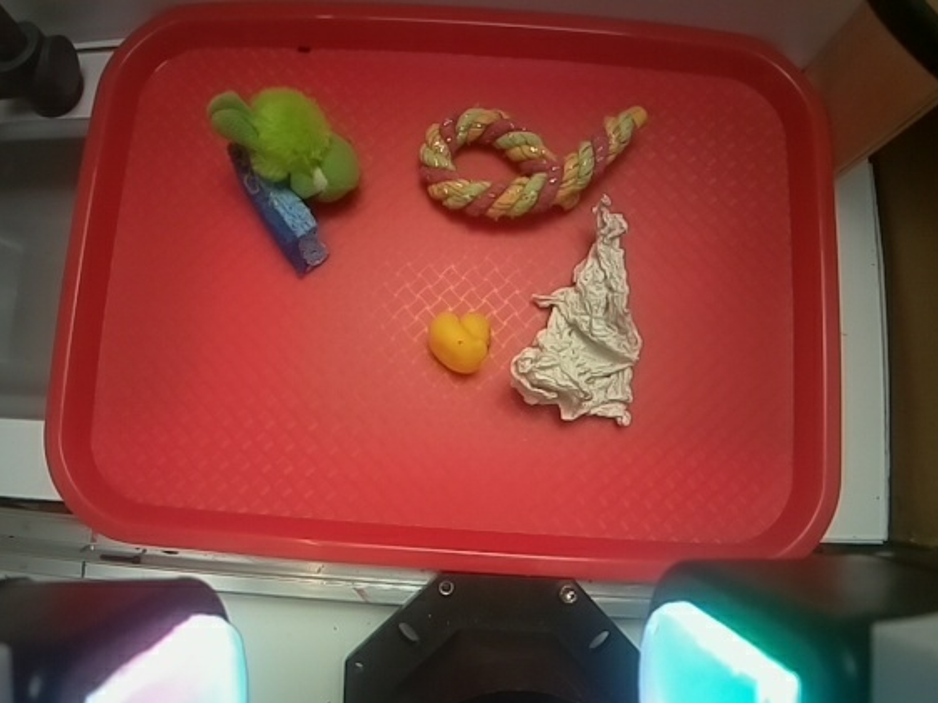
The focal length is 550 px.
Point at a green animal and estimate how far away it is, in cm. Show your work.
Position in the image: (287, 137)
Endpoints: (255, 169), (320, 109)
Span in the image = sqrt((320 - 255)**2 + (169 - 109)**2) = 88 px
Real span ~ 4.4 cm
Depth = focal length * real span / span in the image = 550 * 4.4 / 88 = 27.5 cm
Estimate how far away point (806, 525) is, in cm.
27.3
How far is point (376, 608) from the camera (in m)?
0.291
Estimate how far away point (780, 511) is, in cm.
28.4
